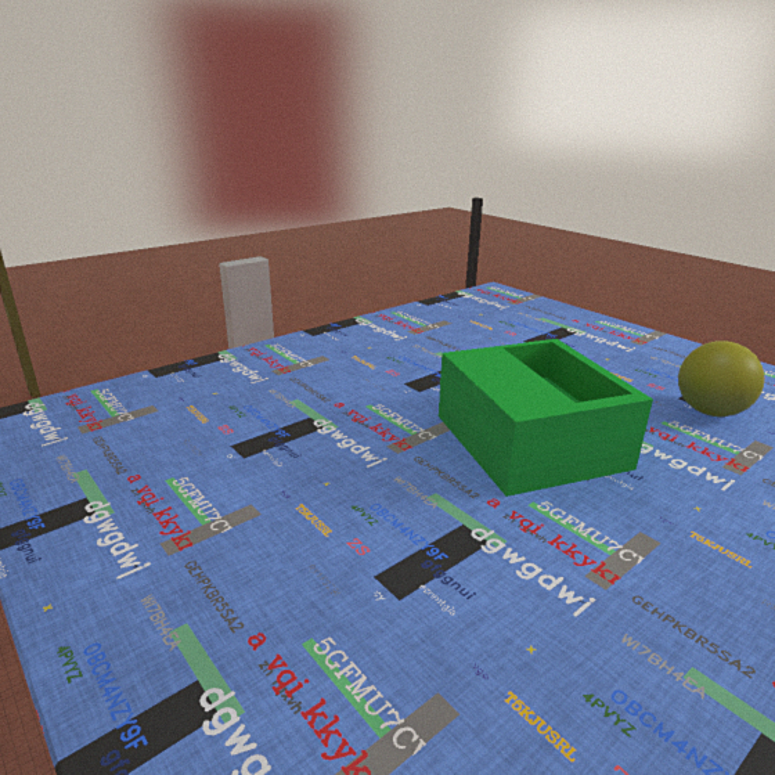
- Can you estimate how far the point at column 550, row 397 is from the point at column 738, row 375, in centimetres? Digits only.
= 19
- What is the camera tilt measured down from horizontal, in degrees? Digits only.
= 26
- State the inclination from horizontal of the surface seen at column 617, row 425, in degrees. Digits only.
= 90
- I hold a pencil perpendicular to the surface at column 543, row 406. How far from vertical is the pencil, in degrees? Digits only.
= 0
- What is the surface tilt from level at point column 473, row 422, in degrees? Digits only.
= 90
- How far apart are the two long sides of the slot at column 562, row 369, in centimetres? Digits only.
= 5
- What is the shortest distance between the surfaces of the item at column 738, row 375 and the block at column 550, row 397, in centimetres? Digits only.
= 9
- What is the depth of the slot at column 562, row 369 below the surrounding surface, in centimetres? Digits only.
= 3
